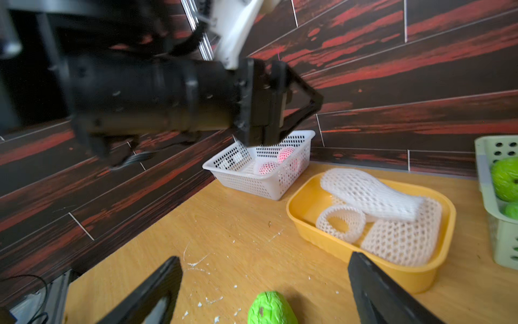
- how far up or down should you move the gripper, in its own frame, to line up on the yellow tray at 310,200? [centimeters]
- Down 18.4 centimeters
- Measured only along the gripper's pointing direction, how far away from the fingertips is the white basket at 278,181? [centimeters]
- 34.1 centimeters
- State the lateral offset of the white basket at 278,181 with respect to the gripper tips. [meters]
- Right 0.038 meters
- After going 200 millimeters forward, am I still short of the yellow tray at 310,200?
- Yes
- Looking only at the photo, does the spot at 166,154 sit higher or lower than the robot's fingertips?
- Higher
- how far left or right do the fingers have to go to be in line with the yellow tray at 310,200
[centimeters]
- Right 11.1 centimeters
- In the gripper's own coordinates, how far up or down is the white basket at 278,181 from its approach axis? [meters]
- Down 0.171 meters
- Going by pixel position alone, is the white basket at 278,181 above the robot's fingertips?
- Yes
